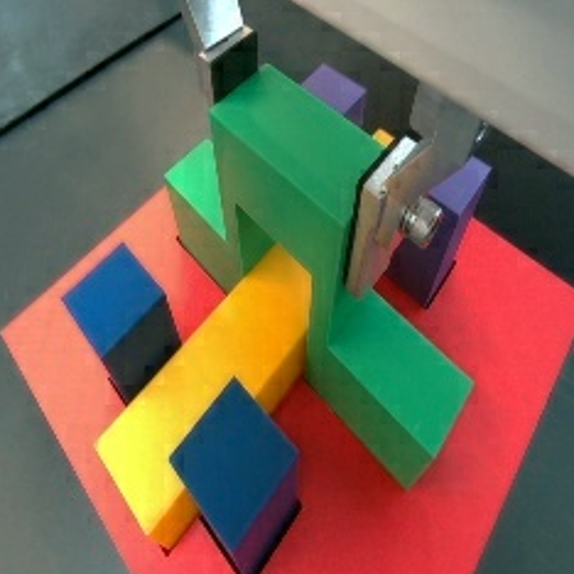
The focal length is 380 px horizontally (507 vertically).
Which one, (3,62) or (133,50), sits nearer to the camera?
(3,62)

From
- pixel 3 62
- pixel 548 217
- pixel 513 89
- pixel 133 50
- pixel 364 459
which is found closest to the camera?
pixel 513 89

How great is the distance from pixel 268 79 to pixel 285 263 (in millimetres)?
65

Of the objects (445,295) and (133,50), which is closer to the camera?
(445,295)

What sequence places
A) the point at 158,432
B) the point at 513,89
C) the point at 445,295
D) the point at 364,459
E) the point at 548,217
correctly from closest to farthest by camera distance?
the point at 513,89 → the point at 158,432 → the point at 364,459 → the point at 445,295 → the point at 548,217

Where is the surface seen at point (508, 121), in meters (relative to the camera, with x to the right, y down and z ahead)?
(0.038, -0.021, 0.066)

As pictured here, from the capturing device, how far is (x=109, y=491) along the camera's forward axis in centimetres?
16.8

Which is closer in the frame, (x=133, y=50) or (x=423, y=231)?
(x=423, y=231)

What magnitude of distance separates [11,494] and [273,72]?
231mm

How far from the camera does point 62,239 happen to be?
0.995 ft

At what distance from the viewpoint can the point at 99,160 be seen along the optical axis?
13.51 inches

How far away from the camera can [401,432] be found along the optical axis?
15.1 cm

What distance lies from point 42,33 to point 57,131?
8.3cm

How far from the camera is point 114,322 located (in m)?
0.142

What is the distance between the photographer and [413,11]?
6.9cm

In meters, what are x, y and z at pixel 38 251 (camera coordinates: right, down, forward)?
(-0.199, -0.021, 0.298)

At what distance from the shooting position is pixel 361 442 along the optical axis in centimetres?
17.7

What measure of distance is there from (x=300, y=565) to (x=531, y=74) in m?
0.149

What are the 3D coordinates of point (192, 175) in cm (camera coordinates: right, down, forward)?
(-5.2, -4.6, 20.7)

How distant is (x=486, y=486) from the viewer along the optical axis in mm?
169

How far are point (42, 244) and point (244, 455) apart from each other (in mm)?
266

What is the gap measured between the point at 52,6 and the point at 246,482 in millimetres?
434

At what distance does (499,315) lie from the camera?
0.208 metres
